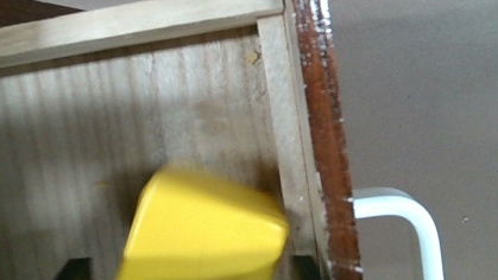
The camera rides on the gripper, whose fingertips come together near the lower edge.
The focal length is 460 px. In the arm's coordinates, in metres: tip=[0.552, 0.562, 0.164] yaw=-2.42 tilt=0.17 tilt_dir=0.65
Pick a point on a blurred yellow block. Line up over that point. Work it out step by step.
Blurred yellow block: pixel (197, 256)
Spot straight below the gripper: (191, 274)
Offset right in the picture ≈ 0.008 m
Offset up in the picture ≈ 0.017 m
Picture right, in the arm's axes = (cos(yaw), sin(yaw)) = (cos(-2.42), sin(-2.42)) = (-0.751, -0.661)
Picture up, in the arm's axes = (-sin(yaw), cos(yaw)) = (0.661, -0.751)
Move = offset right × picture right + offset up × picture up = 0.008 × (-0.751, -0.661) + 0.017 × (0.661, -0.751) = (0.005, -0.018) m
New position = tip + move = (0.552, 0.562) + (0.005, -0.018) = (0.557, 0.544) m
Length of the move = √(0.005² + (-0.018)²) = 0.019 m
Lined up already (within 0.02 m)? 0.019 < 0.02, so yes
